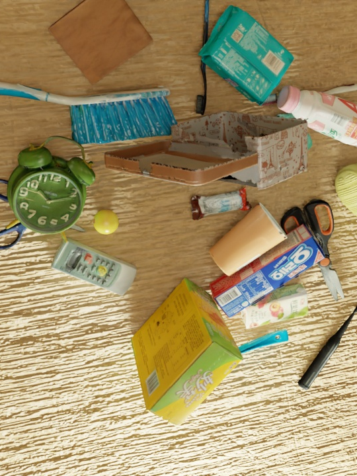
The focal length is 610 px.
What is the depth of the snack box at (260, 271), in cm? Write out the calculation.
Edges: (216, 304), (315, 240)
Physical span ≈ 20.9 cm
Apparent span = √((315 − 216)² + (304 − 240)²) = 118 px
Depth = focal length × physical span ÷ apparent span = 610 × 20.9 ÷ 118 = 108.0 cm
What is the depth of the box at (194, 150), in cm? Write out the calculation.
Edges: (104, 152), (307, 164)
Physical span ≈ 28.9 cm
Apparent span = √((307 − 104)² + (164 − 152)²) = 203 px
Depth = focal length × physical span ÷ apparent span = 610 × 28.9 ÷ 203 = 86.8 cm
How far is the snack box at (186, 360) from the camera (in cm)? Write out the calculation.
Edges: (223, 320), (145, 405)
Physical span ≈ 19.3 cm
Apparent span = √((223 − 145)² + (405 − 320)²) = 115 px
Depth = focal length × physical span ÷ apparent span = 610 × 19.3 ÷ 115 = 102.4 cm
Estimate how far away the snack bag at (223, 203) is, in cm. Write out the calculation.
Edges: (191, 208), (246, 197)
Physical span ≈ 9.6 cm
Apparent span = √((246 − 191)² + (208 − 197)²) = 56 px
Depth = focal length × physical span ÷ apparent span = 610 × 9.6 ÷ 56 = 104.6 cm
